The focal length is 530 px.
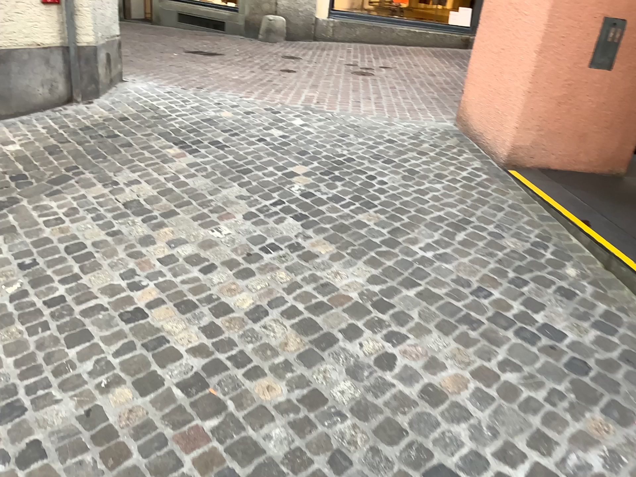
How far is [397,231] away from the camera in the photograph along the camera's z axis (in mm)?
2854

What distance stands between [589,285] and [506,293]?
43 cm

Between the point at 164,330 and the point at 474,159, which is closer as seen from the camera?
the point at 164,330

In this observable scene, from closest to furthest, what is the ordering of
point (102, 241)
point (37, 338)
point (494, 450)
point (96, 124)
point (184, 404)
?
point (494, 450) → point (184, 404) → point (37, 338) → point (102, 241) → point (96, 124)

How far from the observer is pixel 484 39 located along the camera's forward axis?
13.1ft

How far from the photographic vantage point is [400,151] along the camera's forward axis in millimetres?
3934

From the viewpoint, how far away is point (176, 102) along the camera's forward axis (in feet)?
15.6

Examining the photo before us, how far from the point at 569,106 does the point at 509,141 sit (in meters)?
0.42

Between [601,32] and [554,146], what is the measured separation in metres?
0.74

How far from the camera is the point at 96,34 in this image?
4324mm

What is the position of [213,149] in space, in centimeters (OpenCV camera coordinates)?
(-72, -65, 382)

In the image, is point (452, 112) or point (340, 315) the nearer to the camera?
point (340, 315)

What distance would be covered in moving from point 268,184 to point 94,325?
4.93 ft

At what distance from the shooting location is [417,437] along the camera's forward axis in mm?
1708

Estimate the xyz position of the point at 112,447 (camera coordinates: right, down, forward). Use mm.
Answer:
(-626, 649, 1641)

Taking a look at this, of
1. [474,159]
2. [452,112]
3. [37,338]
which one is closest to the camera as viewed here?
[37,338]

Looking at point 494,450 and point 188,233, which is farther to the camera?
point 188,233

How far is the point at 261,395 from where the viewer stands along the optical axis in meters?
1.84

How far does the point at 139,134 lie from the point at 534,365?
3.23 metres

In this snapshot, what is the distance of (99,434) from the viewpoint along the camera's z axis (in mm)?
1681

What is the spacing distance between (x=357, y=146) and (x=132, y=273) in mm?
2116

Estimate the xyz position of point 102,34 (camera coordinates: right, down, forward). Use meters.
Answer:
(-1.75, -1.69, 4.36)

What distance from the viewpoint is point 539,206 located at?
3.24 m
